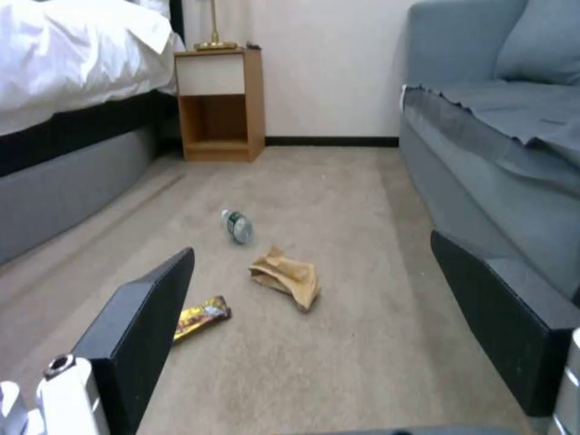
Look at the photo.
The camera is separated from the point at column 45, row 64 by 34.5in.
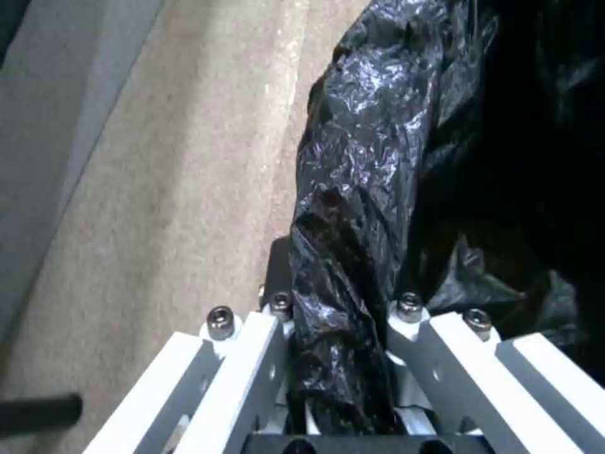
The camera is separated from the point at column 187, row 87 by 17.8in.
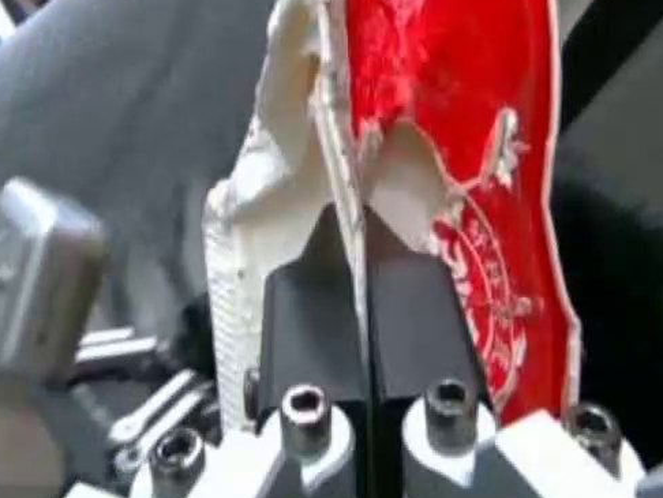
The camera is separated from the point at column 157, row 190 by 19.7in.
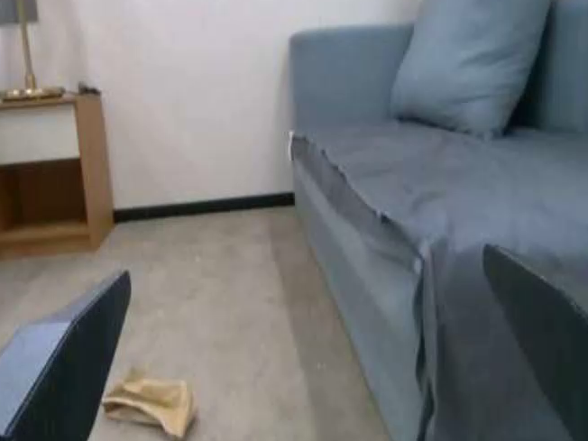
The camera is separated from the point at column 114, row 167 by 75.6in.
